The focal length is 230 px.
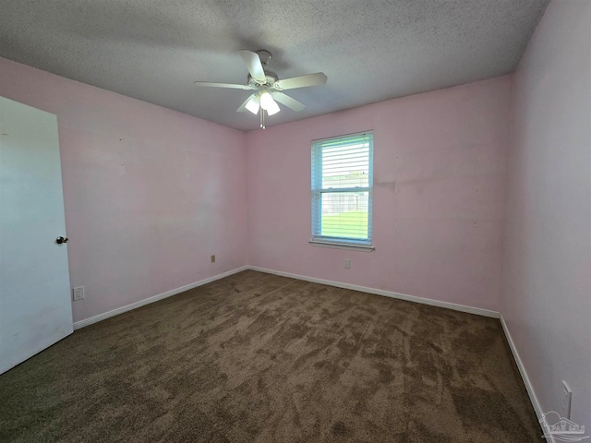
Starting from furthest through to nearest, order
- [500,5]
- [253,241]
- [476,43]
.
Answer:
[253,241], [476,43], [500,5]

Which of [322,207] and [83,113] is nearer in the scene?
[83,113]

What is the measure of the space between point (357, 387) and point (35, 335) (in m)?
2.57

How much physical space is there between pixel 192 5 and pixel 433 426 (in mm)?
2798

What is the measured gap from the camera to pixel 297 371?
1715 millimetres

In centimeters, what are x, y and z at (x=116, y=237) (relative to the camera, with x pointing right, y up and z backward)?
(-201, -18, -263)

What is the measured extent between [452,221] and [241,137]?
341cm

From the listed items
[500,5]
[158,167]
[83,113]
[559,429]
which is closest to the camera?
[559,429]

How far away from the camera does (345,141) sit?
3.23 meters

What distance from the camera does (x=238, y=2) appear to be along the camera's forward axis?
1.39m

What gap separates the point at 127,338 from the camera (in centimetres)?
216

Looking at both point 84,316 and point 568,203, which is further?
point 84,316

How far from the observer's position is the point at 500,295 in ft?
7.79

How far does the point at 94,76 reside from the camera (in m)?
2.21

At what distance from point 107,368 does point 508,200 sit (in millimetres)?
3694

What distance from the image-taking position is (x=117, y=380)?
1641mm

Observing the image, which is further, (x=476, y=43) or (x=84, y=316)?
(x=84, y=316)

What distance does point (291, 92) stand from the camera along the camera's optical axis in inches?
103

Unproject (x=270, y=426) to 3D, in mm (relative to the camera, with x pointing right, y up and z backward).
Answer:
(-140, -1136, -1294)

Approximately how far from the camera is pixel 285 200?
3.81m

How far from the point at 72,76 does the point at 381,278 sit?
3.94 metres

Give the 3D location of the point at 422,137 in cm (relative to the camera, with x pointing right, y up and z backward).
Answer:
(146, 96, -269)

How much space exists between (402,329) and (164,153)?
3.43m
